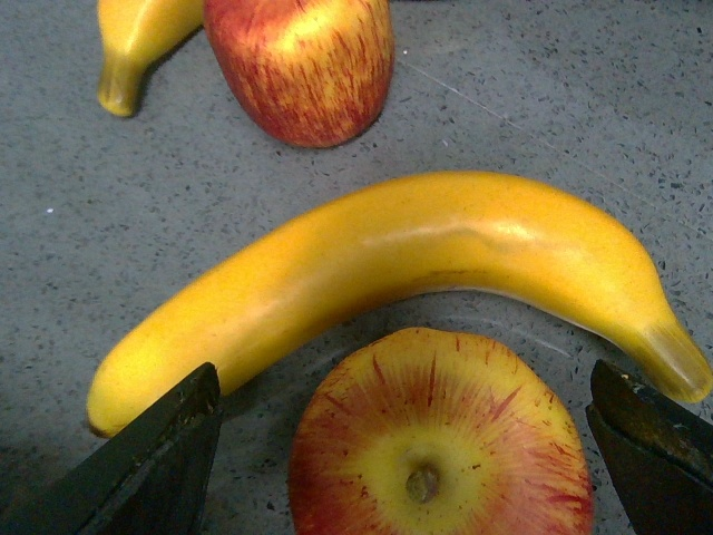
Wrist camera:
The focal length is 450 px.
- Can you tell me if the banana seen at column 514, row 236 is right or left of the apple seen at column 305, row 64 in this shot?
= right
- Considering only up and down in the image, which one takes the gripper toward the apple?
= up
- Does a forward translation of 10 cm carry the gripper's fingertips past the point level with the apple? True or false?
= true
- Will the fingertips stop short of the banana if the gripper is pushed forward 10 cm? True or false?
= false
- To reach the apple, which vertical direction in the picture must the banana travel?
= up
